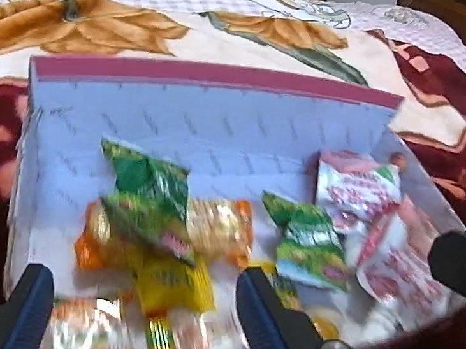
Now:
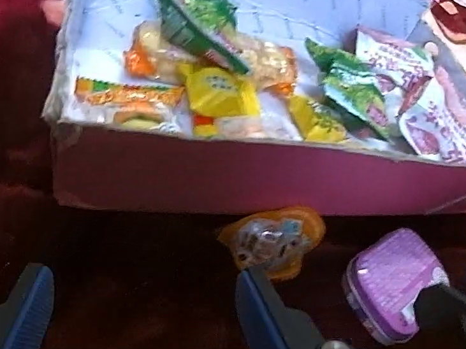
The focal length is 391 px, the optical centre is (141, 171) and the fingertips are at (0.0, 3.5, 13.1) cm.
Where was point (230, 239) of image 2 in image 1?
out of view
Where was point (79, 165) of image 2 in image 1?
out of view
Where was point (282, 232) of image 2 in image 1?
out of view
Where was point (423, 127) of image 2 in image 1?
[383, 274]
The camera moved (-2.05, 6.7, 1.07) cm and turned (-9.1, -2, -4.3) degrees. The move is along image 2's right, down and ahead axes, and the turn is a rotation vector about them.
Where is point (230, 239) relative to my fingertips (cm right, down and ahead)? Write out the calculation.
In image 1: out of view, so can't triangulate
Estimated depth ≈ 15.8 cm
Right of the camera = (x - centre x) * depth / focal length = (230 - 141) * 15.8 / 391 = 3.6 cm
Down from the camera = (y - centre y) * depth / focal length = (239 - 171) * 15.8 / 391 = 2.7 cm
From the fingertips = (right, down, depth) - fingertips = (3.6, 2.7, 15.8) - (0.0, 3.5, 13.1) = (3.6, -0.8, 2.7) cm
Between the fingers? no
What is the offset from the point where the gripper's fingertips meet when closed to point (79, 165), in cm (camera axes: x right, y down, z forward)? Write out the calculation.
In image 1: out of view, so can't triangulate
Estimated depth ≈ 13.6 cm
Right of the camera = (x - centre x) * depth / focal length = (79 - 141) * 13.6 / 391 = -2.2 cm
Down from the camera = (y - centre y) * depth / focal length = (165 - 171) * 13.6 / 391 = -0.2 cm
From the fingertips = (right, down, depth) - fingertips = (-2.2, -0.2, 13.6) - (0.0, 3.5, 13.1) = (-2.2, -3.7, 0.5) cm
Between the fingers? no
